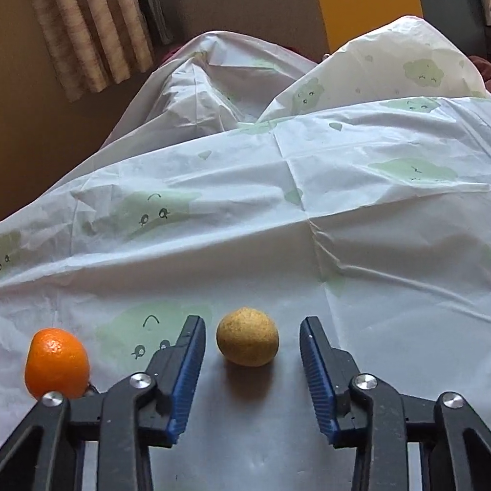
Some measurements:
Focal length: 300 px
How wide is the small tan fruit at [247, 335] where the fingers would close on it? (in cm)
2.6 cm
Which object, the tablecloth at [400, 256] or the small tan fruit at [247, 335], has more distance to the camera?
the tablecloth
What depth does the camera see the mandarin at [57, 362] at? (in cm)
11.0 cm
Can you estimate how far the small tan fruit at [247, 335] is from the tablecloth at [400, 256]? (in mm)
86 mm
